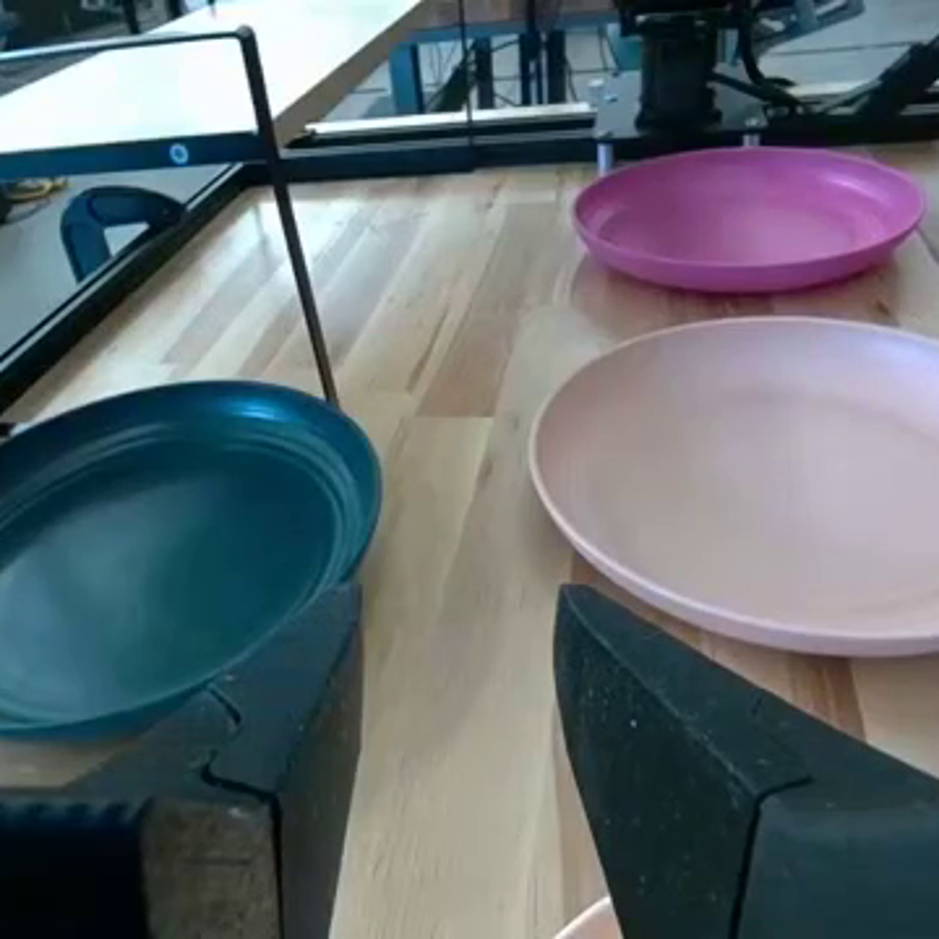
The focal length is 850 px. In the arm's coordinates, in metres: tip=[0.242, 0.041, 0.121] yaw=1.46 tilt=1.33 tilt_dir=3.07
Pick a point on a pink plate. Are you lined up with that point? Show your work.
Pink plate: pixel (838, 491)
Going straight down, the gripper lands: below the picture
Error right in the picture ≈ 0.141 m
Error up in the picture ≈ 0.186 m
Picture right, in the arm's axes = (cos(yaw), sin(yaw)) = (cos(1.46), sin(1.46)) = (0.111, 0.994)
Picture up, in the arm's axes = (-sin(yaw), cos(yaw)) = (-0.994, 0.111)
Move = error right × picture right + error up × picture up = 0.141 × (0.111, 0.994) + 0.186 × (-0.994, 0.111) = (-0.169, 0.161) m
Target = tip + move = (0.242, 0.041) + (-0.169, 0.161) = (0.073, 0.202) m
Length of the move = √((-0.169)² + 0.161²) = 0.233 m
Lined up (within 0.02 m)? 0.233 ≥ 0.02, so no
